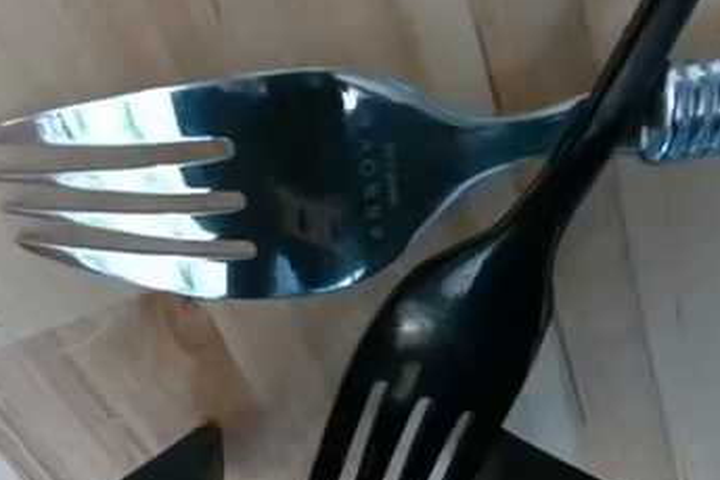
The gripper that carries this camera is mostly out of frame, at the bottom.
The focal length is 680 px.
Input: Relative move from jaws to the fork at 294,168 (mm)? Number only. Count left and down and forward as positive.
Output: 10, -48, -23
